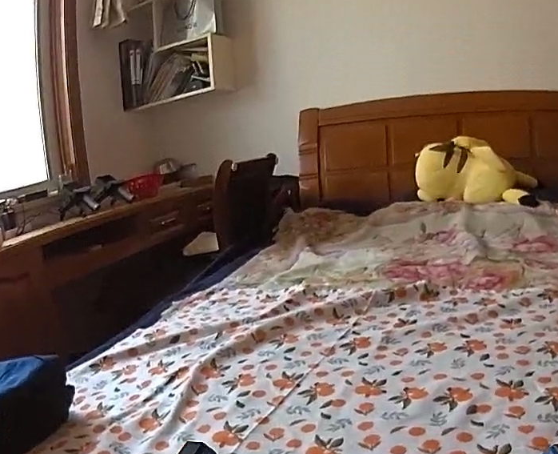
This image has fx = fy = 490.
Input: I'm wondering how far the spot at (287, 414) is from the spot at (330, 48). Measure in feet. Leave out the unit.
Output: 6.5
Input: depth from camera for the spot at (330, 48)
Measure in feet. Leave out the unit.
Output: 7.4
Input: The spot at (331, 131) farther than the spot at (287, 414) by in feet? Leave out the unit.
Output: 5.2
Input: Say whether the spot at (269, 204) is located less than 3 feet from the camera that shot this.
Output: no
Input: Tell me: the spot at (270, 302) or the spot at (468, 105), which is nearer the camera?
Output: spot at (270, 302)
